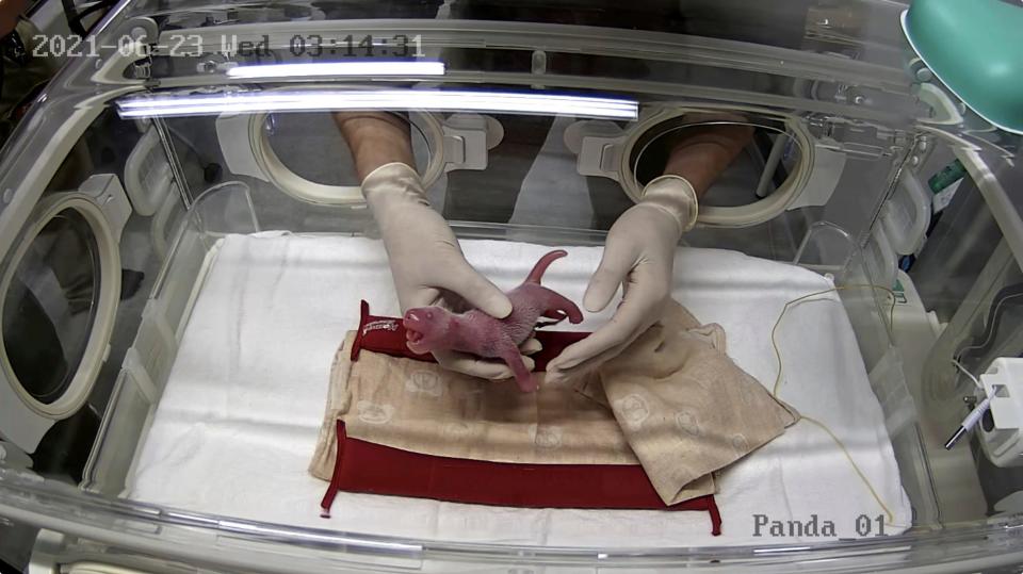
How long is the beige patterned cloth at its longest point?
15.4 in
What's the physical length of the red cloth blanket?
12.6 in
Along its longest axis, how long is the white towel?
24.6 in
